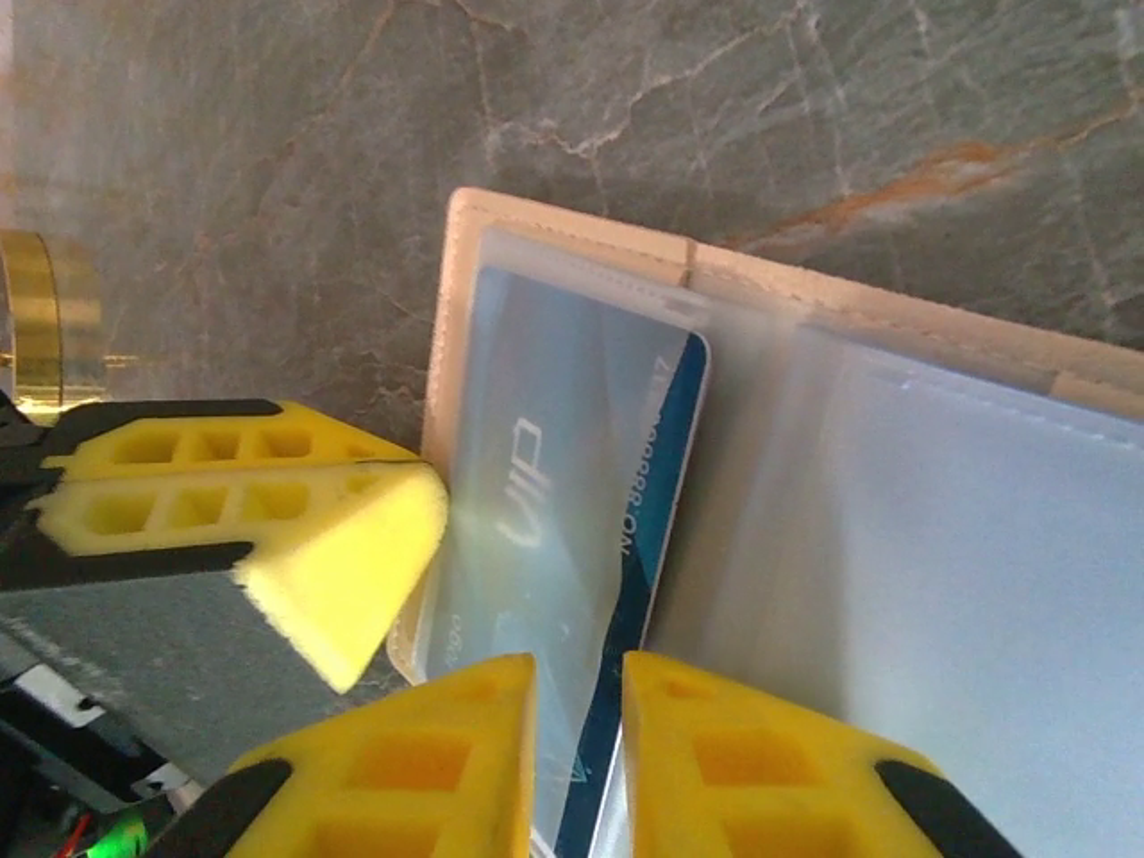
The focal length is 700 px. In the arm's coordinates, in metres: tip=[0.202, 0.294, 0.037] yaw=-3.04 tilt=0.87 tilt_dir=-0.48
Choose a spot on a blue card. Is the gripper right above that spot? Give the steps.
Blue card: pixel (553, 465)
Going straight down, the gripper lands at: (660, 654)
Error right in the picture ≈ -0.017 m
Error up in the picture ≈ 0.028 m
Picture right, in the arm's axes = (cos(yaw), sin(yaw)) = (cos(-3.04), sin(-3.04)) = (-0.995, -0.101)
Picture up, in the arm's axes = (-sin(yaw), cos(yaw)) = (0.101, -0.995)
Move = error right * picture right + error up * picture up = -0.017 * (-0.995, -0.101) + 0.028 * (0.101, -0.995) = (0.020, -0.026) m
Goal = tip + move = (0.202, 0.294) + (0.020, -0.026) = (0.222, 0.268) m
Length of the move = sqrt(0.020^2 + (-0.026)^2) = 0.033 m
Lined up (within 0.02 m)? 0.033 >= 0.02, so no
